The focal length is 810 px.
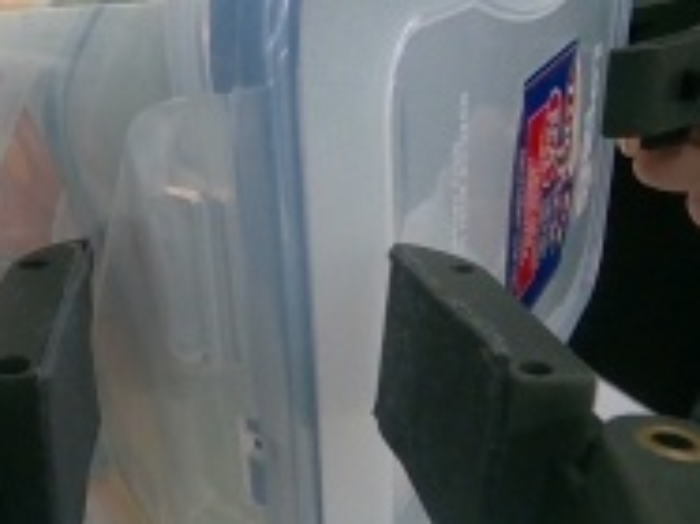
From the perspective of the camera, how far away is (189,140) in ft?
0.336

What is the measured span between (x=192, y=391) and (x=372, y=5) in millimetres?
61

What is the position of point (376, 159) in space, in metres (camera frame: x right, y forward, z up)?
(0.003, 0.132, 0.016)

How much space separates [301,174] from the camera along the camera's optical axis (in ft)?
0.344

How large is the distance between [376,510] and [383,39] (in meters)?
0.083

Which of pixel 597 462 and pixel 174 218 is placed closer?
pixel 597 462

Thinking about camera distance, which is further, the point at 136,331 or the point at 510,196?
the point at 510,196

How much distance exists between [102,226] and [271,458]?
0.144ft

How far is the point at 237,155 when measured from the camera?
0.100 m

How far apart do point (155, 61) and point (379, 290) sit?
0.055 metres

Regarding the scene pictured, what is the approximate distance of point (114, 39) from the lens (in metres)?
0.109

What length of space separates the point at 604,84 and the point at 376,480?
0.144 metres

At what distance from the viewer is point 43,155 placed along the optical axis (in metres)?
0.128

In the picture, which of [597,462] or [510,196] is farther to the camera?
[510,196]

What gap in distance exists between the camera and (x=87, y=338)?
4.03 inches

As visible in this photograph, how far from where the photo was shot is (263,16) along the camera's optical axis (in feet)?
0.316

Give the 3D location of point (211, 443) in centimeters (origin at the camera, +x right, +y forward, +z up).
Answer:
(-2.2, 12.3, -2.8)

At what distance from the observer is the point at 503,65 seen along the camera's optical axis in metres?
0.188

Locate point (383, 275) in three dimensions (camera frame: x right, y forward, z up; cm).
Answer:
(0.5, 14.1, -0.2)

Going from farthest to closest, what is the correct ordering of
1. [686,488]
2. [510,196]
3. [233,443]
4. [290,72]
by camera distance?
[510,196] → [233,443] → [290,72] → [686,488]

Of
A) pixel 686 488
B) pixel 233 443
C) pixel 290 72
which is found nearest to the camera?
pixel 686 488

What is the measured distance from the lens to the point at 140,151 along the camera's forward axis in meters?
0.109
